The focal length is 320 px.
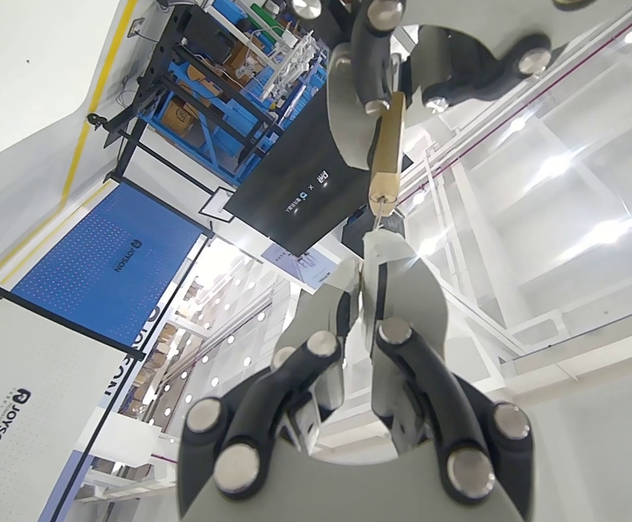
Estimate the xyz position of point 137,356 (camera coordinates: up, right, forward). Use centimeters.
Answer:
(-76.5, -139.9, 262.2)

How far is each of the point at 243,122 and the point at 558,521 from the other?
5945mm

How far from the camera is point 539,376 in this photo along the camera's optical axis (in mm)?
3866

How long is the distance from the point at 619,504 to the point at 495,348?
94.24 inches

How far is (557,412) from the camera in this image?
4.138 metres

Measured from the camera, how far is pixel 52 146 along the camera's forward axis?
1.905 m

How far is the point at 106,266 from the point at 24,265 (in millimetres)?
540

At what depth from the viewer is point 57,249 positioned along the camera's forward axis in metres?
2.575

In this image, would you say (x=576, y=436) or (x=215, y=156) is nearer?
(x=215, y=156)

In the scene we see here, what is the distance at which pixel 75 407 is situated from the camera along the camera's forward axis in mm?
2242

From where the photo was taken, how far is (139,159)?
272.2 centimetres

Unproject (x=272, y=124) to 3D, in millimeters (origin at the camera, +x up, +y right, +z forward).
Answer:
(937, -272, 2182)

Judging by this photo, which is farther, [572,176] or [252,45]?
[572,176]

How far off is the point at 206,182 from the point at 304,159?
108.1 centimetres

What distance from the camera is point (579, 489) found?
3639mm

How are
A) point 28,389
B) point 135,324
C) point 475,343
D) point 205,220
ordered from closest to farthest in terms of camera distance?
point 28,389, point 135,324, point 205,220, point 475,343

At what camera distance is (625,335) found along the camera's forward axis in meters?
3.128
